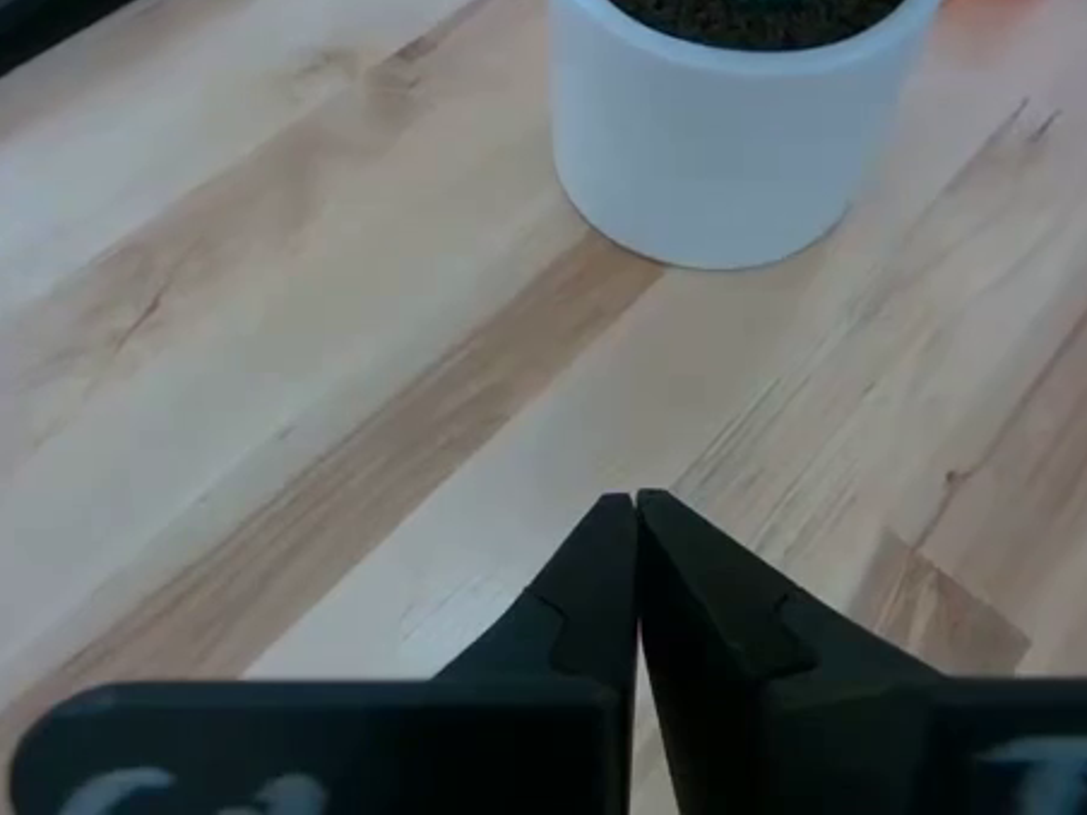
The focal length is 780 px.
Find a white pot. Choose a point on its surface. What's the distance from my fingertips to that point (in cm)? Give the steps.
Where the fingertips would meet: at (633, 527), depth ≈ 11.0 cm
White pot: at (715, 140), depth ≈ 18.7 cm
Ahead = object depth - fingertip depth = 18.7 - 11.0 = 7.7 cm
Right of the fingertips ≈ 2.7 cm
Down from the fingertips ≈ -7.9 cm
Straight-line distance = sqrt(ahead^2 + right^2 + down^2) = sqrt(7.7^2 + 2.7^2 + (-7.9)^2) = 11.4 cm
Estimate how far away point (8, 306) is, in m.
0.228
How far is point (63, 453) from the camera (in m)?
0.206
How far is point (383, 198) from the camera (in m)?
0.244
